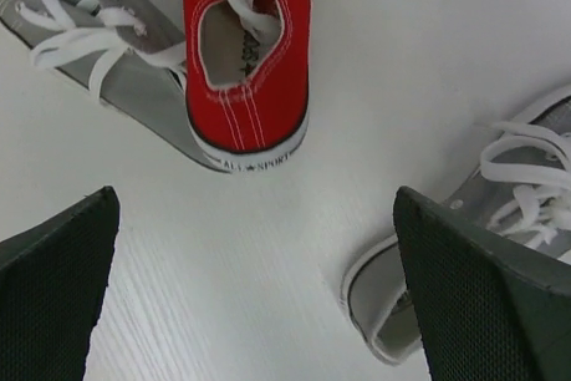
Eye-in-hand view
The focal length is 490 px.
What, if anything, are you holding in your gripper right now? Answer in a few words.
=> Nothing
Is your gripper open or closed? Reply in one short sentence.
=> My gripper is open.
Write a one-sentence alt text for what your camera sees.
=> A red shoe and two grey shoes with white laces lie on a pale surface, seen between the dark jaws of a gripper.
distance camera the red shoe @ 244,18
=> The depth is 9.5 inches.
